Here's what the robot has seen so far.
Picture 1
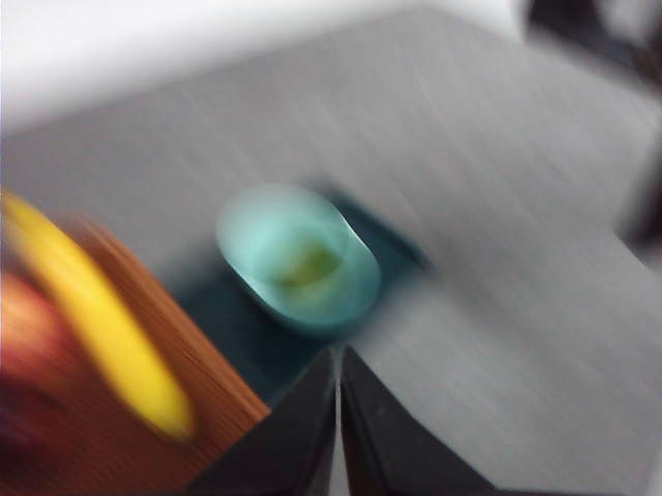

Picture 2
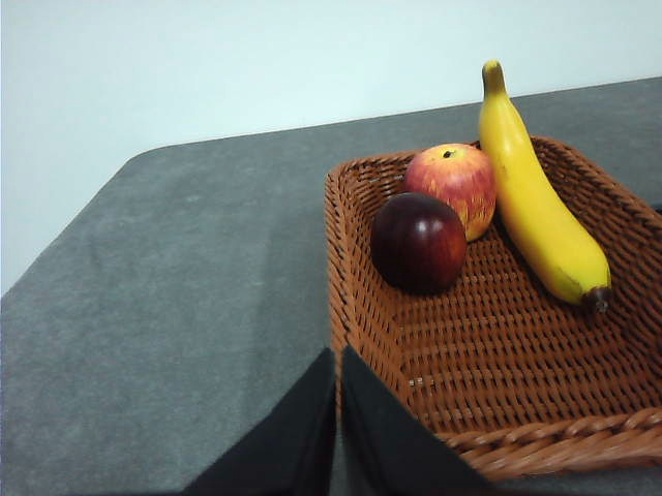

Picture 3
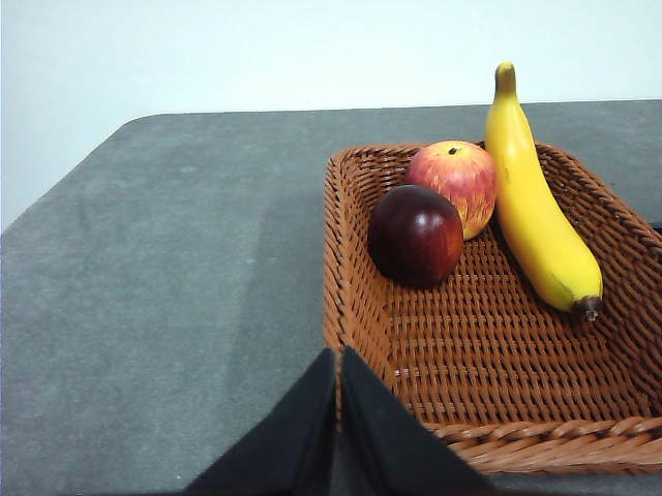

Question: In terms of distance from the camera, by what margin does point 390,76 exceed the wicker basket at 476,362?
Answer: 41.1 cm

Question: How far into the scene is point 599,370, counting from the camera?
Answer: 26.0 cm

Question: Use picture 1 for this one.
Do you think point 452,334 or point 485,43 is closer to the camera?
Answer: point 452,334

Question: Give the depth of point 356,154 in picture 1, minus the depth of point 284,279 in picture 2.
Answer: 25.7 cm

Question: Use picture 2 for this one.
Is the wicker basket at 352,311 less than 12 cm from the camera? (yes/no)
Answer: no

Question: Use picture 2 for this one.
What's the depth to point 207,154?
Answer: 67.5 cm

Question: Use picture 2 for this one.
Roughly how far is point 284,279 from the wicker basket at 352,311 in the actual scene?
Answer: 14.9 cm

